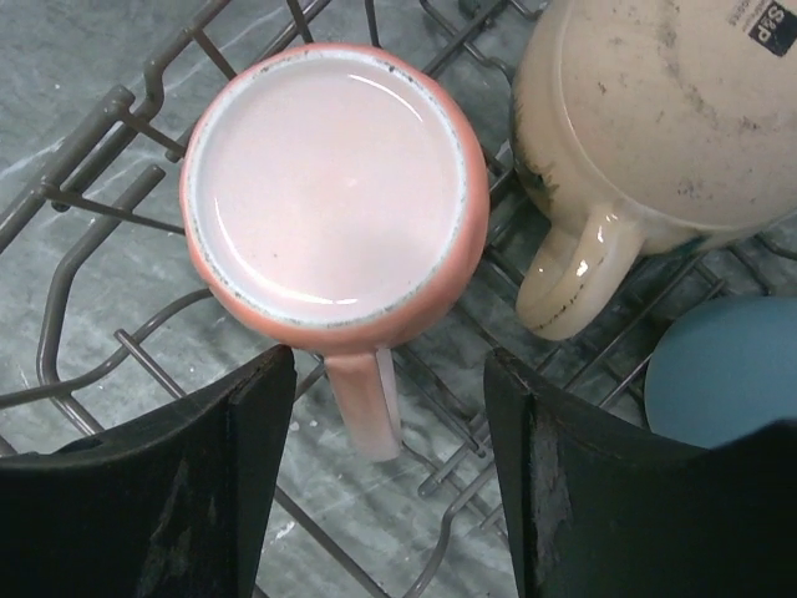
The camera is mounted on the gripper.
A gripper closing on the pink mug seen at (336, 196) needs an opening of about 7.5 cm.
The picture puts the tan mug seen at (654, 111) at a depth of 12.3 cm.
